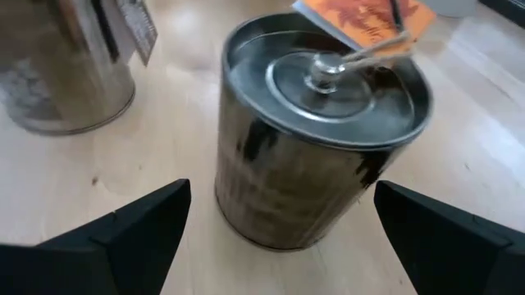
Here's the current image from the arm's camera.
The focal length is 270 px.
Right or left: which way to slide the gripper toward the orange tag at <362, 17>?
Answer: right
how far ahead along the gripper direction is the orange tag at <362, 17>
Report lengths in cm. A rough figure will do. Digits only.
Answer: 2
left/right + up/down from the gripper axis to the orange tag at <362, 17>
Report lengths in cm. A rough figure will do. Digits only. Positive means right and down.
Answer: [3, -7]
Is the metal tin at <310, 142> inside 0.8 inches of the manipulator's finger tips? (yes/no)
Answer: no
